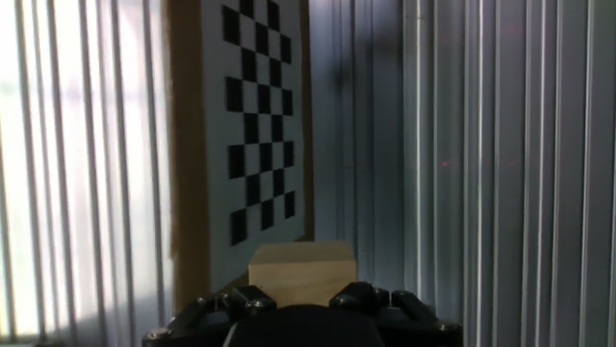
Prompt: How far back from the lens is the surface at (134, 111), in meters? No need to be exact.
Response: 0.56 meters.

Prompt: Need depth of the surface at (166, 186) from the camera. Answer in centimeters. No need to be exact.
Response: 57 centimeters.

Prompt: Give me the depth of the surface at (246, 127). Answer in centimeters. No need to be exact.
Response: 40 centimeters.

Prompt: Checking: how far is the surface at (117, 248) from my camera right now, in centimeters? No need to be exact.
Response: 57 centimeters.

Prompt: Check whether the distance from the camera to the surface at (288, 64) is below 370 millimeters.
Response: Nope.

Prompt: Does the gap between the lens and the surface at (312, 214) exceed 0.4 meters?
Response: Yep.

